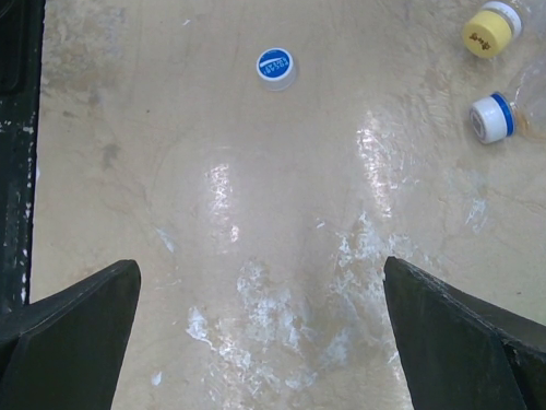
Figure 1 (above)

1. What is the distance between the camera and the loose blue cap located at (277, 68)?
333 millimeters
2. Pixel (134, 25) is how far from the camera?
386 millimeters
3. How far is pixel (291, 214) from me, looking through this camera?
317 millimeters
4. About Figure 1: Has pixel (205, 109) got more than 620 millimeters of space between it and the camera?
no
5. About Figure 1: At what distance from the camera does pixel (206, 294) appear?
312 millimeters
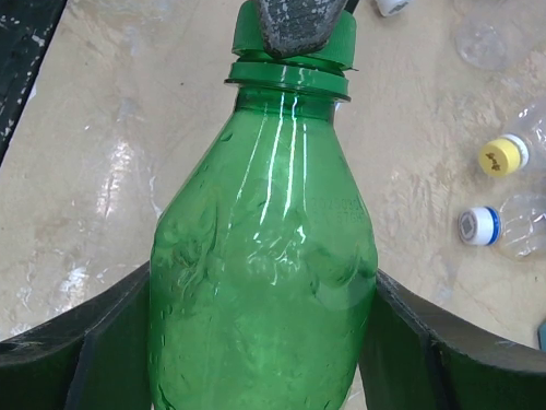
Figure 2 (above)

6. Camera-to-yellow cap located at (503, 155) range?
335 millimeters
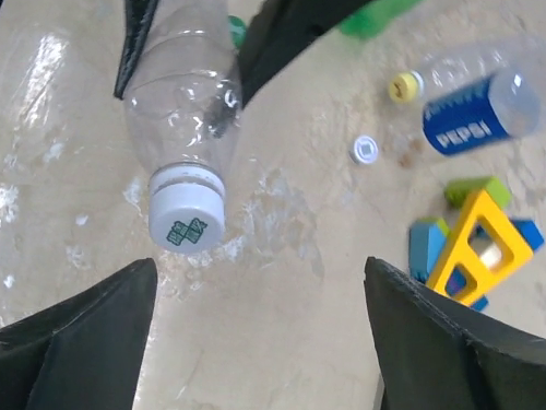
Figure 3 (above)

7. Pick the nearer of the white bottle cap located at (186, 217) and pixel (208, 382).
the white bottle cap located at (186, 217)
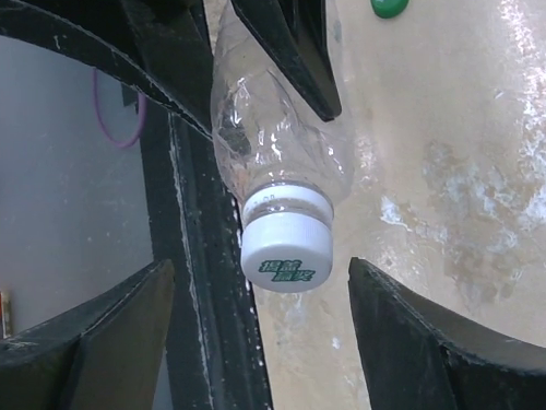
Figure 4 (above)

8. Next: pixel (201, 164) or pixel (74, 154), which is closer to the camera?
pixel (201, 164)
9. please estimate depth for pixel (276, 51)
158 millimeters
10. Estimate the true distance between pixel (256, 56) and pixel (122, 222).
367 millimeters
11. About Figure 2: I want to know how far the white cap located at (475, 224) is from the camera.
333 millimeters
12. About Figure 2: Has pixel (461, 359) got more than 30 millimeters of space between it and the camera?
yes
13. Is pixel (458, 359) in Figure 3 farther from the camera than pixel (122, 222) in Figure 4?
no
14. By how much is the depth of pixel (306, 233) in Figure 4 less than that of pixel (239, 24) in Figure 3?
277 millimeters
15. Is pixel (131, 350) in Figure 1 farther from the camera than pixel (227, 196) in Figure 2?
yes
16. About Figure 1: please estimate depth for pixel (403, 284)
129 millimeters
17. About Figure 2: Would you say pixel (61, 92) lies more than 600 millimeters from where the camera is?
no
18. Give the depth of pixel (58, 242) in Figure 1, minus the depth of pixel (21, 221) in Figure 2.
54 millimeters
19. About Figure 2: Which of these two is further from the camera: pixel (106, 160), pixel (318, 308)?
pixel (106, 160)
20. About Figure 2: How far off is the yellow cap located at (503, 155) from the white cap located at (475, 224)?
58 millimeters
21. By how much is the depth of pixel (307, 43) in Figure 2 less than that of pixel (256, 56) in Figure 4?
74 millimeters
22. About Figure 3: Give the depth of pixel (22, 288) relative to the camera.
323 millimeters
